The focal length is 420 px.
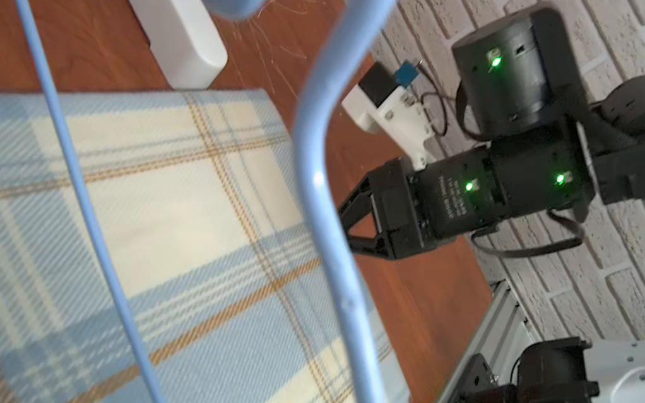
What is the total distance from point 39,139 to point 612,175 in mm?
350

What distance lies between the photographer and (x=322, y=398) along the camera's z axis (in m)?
0.34

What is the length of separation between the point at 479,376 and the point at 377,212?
0.29m

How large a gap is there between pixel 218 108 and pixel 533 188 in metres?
0.27

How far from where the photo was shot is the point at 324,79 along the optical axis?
64 mm

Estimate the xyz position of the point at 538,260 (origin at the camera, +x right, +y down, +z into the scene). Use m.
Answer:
(0.351, 0.090, 0.645)

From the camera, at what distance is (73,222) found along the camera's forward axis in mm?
273

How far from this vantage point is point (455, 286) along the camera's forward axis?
1.816ft

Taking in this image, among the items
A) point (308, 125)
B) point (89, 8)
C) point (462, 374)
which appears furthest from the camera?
point (462, 374)

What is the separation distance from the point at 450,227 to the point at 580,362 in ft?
0.67

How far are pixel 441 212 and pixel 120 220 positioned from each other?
21.3 cm

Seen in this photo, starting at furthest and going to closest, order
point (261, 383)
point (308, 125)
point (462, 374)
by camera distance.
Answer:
1. point (462, 374)
2. point (261, 383)
3. point (308, 125)

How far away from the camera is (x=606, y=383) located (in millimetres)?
335

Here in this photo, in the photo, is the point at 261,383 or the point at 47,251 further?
the point at 261,383

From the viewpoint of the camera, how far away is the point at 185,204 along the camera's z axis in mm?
329

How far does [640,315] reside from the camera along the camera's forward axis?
1.873ft

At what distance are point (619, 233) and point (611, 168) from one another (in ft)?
1.37

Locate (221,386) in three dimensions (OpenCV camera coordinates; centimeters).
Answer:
(-6.3, 11.3, 28.7)

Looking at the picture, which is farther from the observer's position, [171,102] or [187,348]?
[171,102]

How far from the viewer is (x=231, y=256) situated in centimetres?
33.5

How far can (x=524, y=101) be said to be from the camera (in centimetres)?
24.9

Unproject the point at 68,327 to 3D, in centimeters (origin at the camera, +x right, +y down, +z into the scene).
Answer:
(-13.2, 6.3, 24.8)
